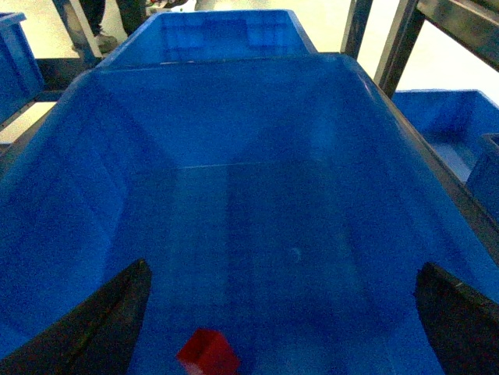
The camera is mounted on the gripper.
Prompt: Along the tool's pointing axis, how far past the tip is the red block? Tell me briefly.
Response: Looks like 0.070 m.

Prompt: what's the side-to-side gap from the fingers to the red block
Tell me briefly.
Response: Maybe 0.046 m left.

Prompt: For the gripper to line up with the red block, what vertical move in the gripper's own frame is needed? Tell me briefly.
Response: 0.156 m down in the wrist view.

